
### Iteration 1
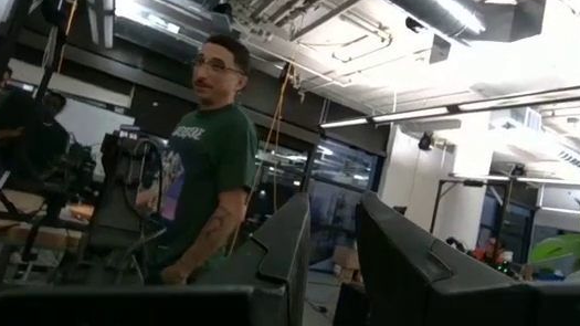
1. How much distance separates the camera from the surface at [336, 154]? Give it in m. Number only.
5.38
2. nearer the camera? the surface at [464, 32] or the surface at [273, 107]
surface at [464, 32]
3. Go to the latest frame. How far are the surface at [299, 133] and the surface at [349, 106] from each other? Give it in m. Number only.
0.87
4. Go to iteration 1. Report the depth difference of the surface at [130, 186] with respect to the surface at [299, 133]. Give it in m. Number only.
-4.77

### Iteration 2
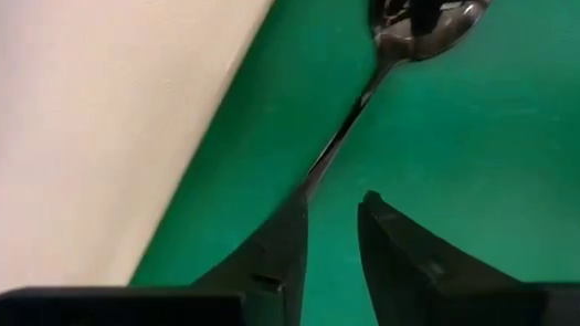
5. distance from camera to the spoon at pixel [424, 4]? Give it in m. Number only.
0.13
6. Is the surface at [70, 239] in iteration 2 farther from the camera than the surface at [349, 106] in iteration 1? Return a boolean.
False

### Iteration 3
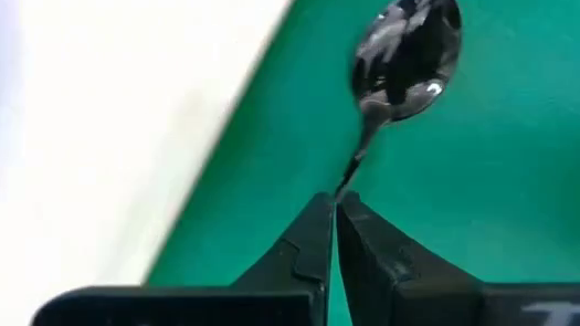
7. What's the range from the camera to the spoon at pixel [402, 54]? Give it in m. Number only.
0.15
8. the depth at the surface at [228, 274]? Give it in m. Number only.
0.18

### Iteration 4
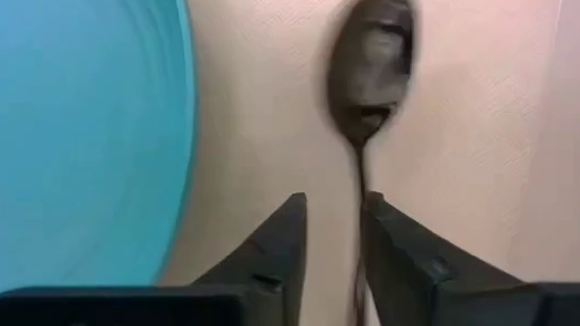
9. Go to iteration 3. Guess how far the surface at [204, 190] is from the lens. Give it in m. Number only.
0.18
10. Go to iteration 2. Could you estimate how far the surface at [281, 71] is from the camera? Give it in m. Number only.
0.15
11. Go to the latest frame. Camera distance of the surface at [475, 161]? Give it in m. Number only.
0.13
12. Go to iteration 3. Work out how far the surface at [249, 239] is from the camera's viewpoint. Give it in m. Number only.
0.18
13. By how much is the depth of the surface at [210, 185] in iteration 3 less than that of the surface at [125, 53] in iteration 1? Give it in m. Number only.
4.42
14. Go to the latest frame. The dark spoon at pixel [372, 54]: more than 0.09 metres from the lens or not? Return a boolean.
True
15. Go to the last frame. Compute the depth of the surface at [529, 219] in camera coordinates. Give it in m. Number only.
0.13
